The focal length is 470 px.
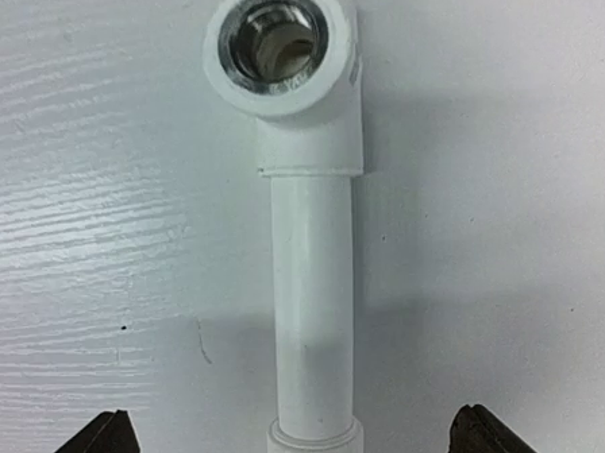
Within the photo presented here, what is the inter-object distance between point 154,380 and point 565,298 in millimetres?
174

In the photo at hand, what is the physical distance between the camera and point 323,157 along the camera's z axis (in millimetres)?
139

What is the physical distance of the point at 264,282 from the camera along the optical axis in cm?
16.2

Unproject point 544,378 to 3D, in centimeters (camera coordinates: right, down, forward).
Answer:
(11.0, 7.0, 18.6)

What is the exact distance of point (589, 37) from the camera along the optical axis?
18.0 centimetres

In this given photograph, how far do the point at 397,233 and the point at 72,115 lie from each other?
125 mm

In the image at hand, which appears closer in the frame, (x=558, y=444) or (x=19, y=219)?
(x=19, y=219)

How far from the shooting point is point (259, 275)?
161mm

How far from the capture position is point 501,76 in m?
0.17

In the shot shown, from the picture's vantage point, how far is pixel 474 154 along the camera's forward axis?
0.17 meters

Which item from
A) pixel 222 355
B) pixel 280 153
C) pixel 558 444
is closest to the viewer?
pixel 280 153

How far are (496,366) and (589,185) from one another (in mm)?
91

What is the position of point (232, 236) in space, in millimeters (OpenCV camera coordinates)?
(-24, 4, 159)

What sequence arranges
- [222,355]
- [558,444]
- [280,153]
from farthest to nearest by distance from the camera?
[558,444], [222,355], [280,153]

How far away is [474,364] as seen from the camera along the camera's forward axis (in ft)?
0.58

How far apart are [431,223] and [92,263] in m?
0.12

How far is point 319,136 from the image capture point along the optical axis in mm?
137

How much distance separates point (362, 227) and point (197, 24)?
0.09 meters

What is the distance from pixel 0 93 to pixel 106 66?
43 millimetres

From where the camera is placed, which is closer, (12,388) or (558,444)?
(12,388)

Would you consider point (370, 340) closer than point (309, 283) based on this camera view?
No

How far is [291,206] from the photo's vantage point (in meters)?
0.14

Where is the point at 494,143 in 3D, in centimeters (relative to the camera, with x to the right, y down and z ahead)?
(7.7, -3.2, 17.3)
